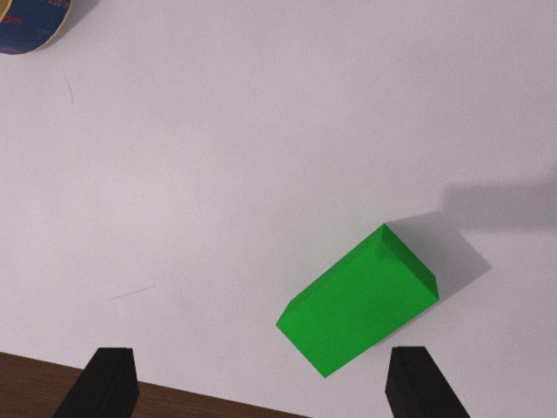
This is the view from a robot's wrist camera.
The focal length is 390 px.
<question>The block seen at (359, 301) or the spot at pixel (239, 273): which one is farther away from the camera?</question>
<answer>spot at pixel (239, 273)</answer>
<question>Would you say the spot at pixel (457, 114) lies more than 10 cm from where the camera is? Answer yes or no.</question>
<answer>yes</answer>
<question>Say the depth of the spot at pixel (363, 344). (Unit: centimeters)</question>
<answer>14.5</answer>
